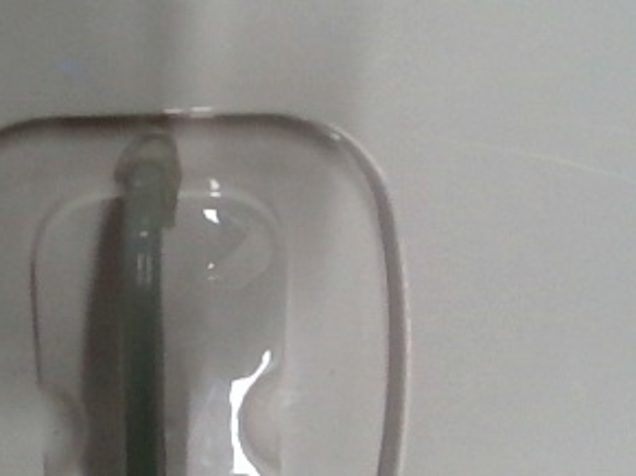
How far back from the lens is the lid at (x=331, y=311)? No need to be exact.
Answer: Around 22cm
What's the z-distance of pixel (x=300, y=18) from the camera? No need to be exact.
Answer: Around 20cm
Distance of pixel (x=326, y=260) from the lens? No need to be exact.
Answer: Around 22cm
